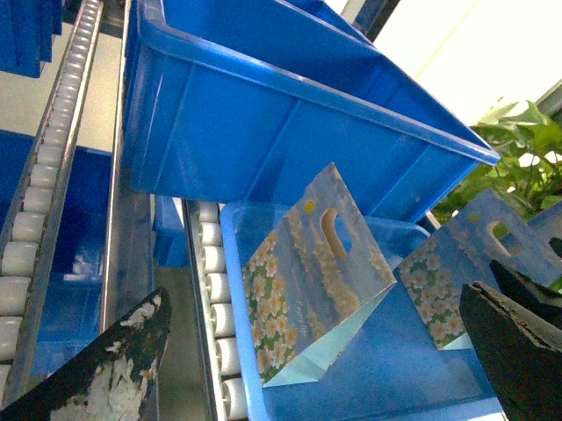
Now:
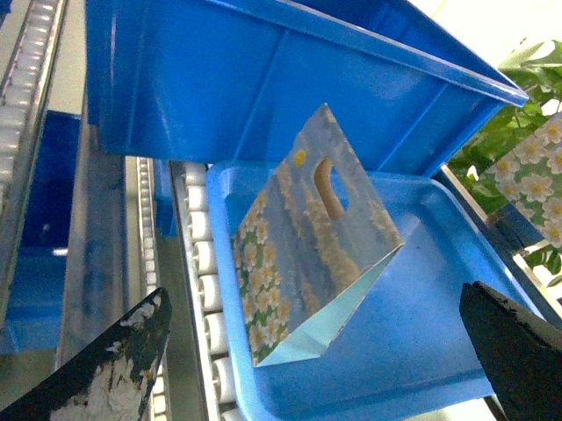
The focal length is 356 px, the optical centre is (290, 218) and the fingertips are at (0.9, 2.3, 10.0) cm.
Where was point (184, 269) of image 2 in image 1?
[197, 298]
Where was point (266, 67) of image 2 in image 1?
[279, 127]
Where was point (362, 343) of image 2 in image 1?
[356, 369]
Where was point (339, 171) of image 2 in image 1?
[343, 220]
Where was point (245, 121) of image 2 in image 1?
[257, 169]
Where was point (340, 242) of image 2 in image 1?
[343, 278]
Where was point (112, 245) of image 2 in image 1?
[140, 274]
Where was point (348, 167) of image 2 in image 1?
[351, 217]
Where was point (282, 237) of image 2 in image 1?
[290, 272]
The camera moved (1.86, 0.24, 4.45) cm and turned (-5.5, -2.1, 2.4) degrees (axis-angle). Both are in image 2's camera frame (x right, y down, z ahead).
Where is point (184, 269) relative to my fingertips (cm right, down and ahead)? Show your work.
Match in image 1: (197, 298)
Lens distortion: small
Corrected for the turn = (197, 298) rotated by (5.5, 2.1, -2.4) degrees = (215, 266)
Disparity in x = 215 − 184 = 31 px
Pixels from centre = 215 − 290 = -75 px
Depth = (focal length × move right − pixels from centre × move ahead) ÷ disparity = (356 × 1.86 − (-75) × 4.45) ÷ 31 = (662.16 − (-333.75)) ÷ 31 = 995.91 ÷ 31 = 32.1 cm
Right of the camera = (x − centre x) × depth ÷ focal length = (184 − 290) × 32.1 ÷ 356 = -9.6 cm
Down from the camera = (y − centre y) × depth ÷ focal length = (269 − 218) × 32.1 ÷ 356 = 4.6 cm
Offset = (right, down, depth) − fingertips = (-9.6, 4.6, 32.1) − (0.9, 2.3, 10.0) = (-10.5, 2.3, 22.1) cm
Between the fingers? no
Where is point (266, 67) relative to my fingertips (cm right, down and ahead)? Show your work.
Match in image 1: (279, 127)
Lens distortion: small
Corrected for the turn = (279, 127) rotated by (5.5, 2.1, -2.4) degrees = (287, 90)
Disparity in y = 90 − 67 = 23 px
Pixels from centre = 90 − 218 = -128 px
Depth = (focal length × move down − pixels from centre × move ahead) ÷ disparity = (356 × 0.24 − (-128) × 4.45) ÷ 23 = (85.44 − (-569.6)) ÷ 23 = 655.04 ÷ 23 = 28.5 cm
Right of the camera = (x − centre x) × depth ÷ focal length = (266 − 290) × 28.5 ÷ 356 = -1.9 cm
Down from the camera = (y − centre y) × depth ÷ focal length = (67 − 218) × 28.5 ÷ 356 = -12.1 cm
Offset = (right, down, depth) − fingertips = (-1.9, -12.1, 28.5) − (0.9, 2.3, 10.0) = (-2.8, -14.4, 18.5) cm
Between the fingers? no
